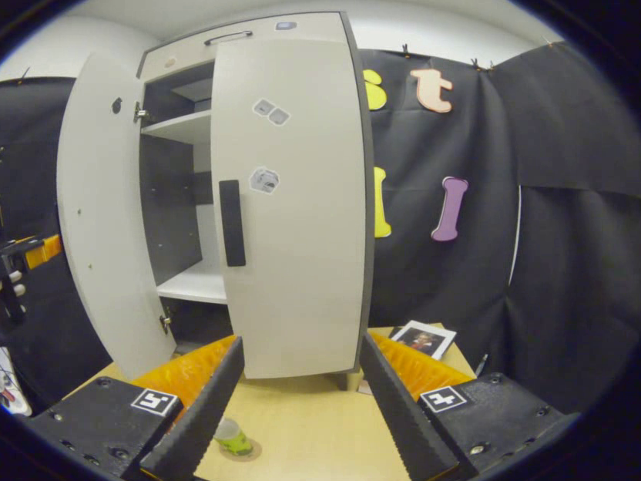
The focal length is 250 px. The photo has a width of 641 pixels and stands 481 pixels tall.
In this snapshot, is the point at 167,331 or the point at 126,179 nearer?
the point at 126,179

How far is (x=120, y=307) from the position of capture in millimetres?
340

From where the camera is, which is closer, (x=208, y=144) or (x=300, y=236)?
(x=300, y=236)

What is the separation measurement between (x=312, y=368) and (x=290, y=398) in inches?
7.36

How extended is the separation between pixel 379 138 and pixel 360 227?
0.69 m

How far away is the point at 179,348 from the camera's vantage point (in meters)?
0.51

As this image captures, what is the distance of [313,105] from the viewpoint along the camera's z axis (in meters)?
0.35

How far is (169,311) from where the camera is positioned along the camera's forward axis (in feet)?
1.66

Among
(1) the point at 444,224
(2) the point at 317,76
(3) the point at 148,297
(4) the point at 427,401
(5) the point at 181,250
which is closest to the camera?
(4) the point at 427,401

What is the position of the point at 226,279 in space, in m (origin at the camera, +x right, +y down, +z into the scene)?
(-0.156, 0.074, 0.385)

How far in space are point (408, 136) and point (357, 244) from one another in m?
0.74

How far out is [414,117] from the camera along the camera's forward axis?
862 millimetres

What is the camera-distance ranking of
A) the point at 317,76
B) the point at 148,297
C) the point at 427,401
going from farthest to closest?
the point at 148,297
the point at 317,76
the point at 427,401

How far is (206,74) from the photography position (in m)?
0.42

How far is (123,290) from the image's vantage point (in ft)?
1.17

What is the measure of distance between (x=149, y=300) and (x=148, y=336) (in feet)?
0.32

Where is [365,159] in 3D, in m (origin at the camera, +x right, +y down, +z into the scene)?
(0.078, -0.152, 0.389)

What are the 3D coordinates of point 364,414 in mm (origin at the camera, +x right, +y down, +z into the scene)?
(125, 489, 463)

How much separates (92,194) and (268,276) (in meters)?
0.36

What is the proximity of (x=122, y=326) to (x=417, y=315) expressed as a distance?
1113mm

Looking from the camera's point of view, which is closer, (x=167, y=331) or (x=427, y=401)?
(x=427, y=401)

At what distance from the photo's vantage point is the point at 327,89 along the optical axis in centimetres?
34.9

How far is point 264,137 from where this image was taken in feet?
1.15
